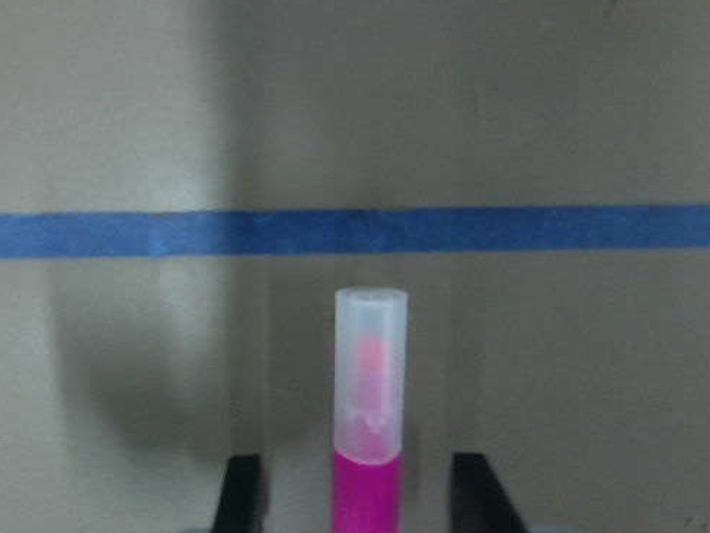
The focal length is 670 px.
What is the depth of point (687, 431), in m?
0.17
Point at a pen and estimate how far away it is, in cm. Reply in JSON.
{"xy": [368, 313], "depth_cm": 15.0}
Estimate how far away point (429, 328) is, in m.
0.16
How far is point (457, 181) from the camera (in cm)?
15.3
